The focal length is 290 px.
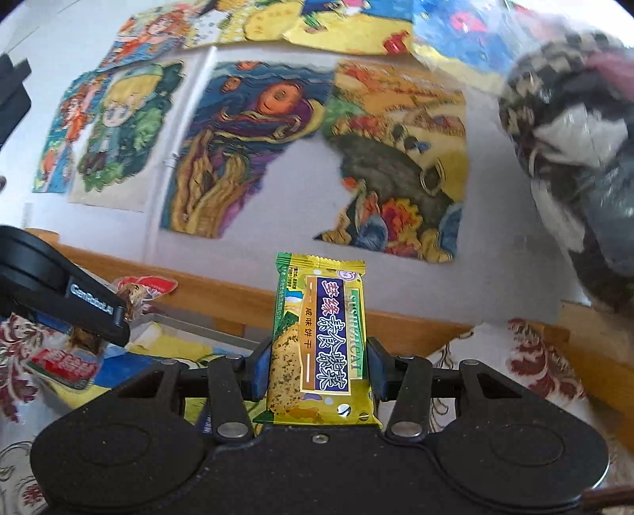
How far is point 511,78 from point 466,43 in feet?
1.078

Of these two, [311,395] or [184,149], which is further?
[184,149]

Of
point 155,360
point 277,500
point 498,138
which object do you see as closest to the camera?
point 277,500

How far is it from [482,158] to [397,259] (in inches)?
10.12

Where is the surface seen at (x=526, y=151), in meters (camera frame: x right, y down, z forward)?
(0.277, -0.163, 0.303)

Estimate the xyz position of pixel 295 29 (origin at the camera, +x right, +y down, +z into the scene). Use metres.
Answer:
(-0.054, -0.502, 0.456)

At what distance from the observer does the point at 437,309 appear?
476 millimetres

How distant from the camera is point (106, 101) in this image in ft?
1.634

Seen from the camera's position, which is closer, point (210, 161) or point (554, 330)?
point (554, 330)

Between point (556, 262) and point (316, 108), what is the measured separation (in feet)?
1.822

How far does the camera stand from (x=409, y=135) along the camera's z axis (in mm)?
466

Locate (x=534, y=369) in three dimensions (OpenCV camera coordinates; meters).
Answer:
(0.215, 0.098, 0.229)

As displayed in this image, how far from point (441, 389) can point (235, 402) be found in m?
0.064

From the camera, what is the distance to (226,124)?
19.06 inches

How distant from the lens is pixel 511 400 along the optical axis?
6.1 centimetres

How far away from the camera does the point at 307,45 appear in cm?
46.2

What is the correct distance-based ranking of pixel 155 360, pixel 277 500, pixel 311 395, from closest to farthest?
1. pixel 277 500
2. pixel 311 395
3. pixel 155 360

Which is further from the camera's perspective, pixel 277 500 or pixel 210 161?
pixel 210 161

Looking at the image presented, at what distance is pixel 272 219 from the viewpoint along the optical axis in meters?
0.487

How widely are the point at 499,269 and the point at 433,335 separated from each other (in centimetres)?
19.7

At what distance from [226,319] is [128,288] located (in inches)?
8.77

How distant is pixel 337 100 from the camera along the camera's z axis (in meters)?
0.472

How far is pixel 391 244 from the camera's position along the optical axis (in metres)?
0.478
